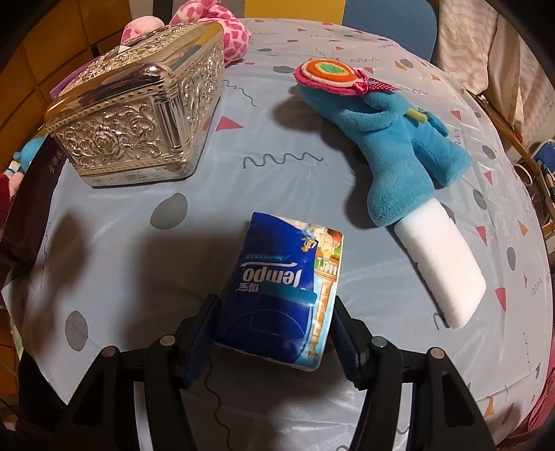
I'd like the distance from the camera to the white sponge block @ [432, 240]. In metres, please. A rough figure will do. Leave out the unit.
0.12
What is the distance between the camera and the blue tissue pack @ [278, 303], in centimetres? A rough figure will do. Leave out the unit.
9
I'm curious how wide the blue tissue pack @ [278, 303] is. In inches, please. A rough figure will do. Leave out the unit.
2
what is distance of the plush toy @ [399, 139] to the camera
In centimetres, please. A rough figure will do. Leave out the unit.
13
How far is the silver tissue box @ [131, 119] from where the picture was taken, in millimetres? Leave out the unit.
90
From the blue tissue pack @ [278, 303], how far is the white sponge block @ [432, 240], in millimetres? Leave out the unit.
115
